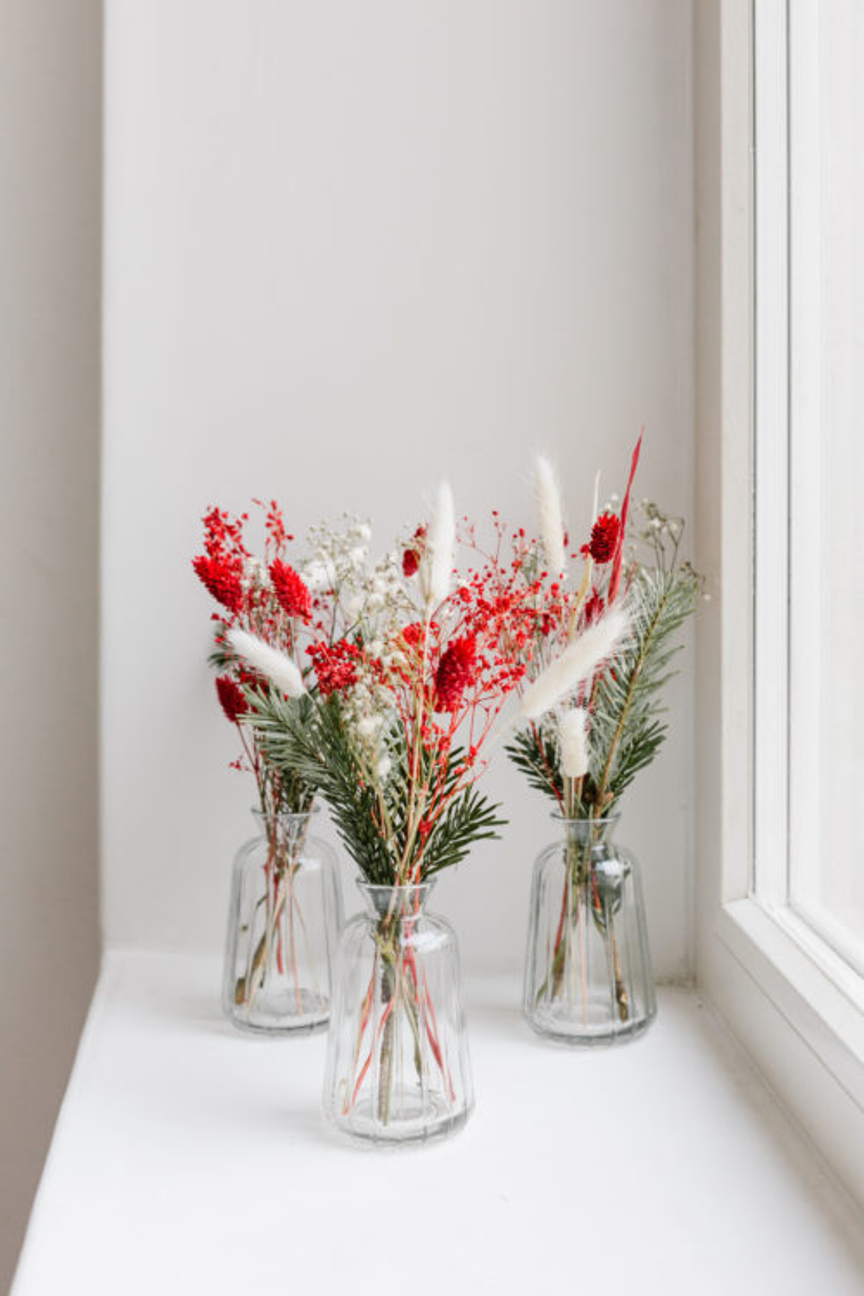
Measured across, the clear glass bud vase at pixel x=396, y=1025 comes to 5.9 cm.
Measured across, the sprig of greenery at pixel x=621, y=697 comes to 4.0 cm.
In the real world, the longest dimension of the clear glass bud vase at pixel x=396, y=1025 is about 11.5 cm.
